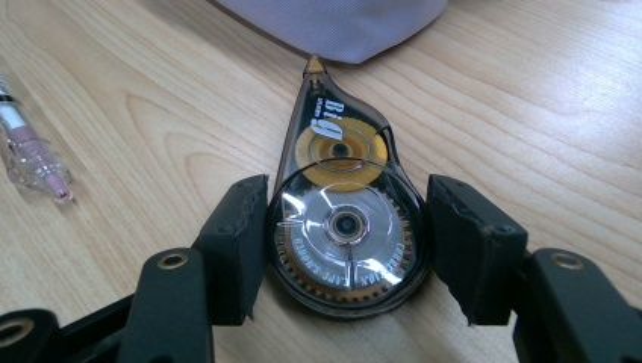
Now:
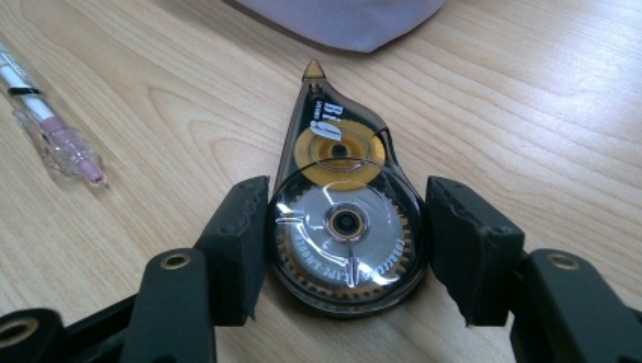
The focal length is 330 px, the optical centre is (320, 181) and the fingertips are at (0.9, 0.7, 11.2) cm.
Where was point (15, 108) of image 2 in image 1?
out of view
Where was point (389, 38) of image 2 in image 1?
[381, 49]
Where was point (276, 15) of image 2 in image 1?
[262, 22]
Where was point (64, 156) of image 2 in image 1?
[29, 169]
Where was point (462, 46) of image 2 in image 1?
[460, 58]
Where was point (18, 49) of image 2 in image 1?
out of view
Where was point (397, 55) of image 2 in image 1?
[389, 66]
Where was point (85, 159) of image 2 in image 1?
[52, 173]
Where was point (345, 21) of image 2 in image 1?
[334, 30]
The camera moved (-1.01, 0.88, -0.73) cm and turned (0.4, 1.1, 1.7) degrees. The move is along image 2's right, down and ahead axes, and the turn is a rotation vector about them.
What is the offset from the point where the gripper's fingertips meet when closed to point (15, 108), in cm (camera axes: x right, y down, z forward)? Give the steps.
Match in image 1: out of view, so can't triangulate
Depth by eye ~ 13.4 cm
Right of the camera = (x - centre x) * depth / focal length = (15 - 320) * 13.4 / 330 = -12.4 cm
Down from the camera = (y - centre y) * depth / focal length = (108 - 181) * 13.4 / 330 = -3.0 cm
Offset = (right, down, depth) - fingertips = (-12.4, -3.0, 13.4) - (0.9, 0.7, 11.2) = (-13.3, -3.7, 2.2) cm
Between the fingers? no
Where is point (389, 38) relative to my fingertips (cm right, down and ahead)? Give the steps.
Match in image 1: (381, 49)
Lens distortion: small
Without the rotation = (381, 49) rotated by (-0.4, -1.1, -1.7) degrees = (370, 50)
Parallax in x = 370 - 389 = -19 px
Pixels from centre = 370 - 320 = 50 px
Depth = (focal length * move right - pixels from centre * move ahead) / parallax = (330 * (-1.01) - 50 * (-0.73)) / (-19) = (-333.3 - (-36.5)) / (-19) = -296.8 / (-19) = 15.6 cm
Right of the camera = (x - centre x) * depth / focal length = (389 - 320) * 15.6 / 330 = 3.3 cm
Down from the camera = (y - centre y) * depth / focal length = (38 - 181) * 15.6 / 330 = -6.8 cm
Offset = (right, down, depth) - fingertips = (3.3, -6.8, 15.6) - (0.9, 0.7, 11.2) = (2.4, -7.5, 4.4) cm
Between the fingers? no
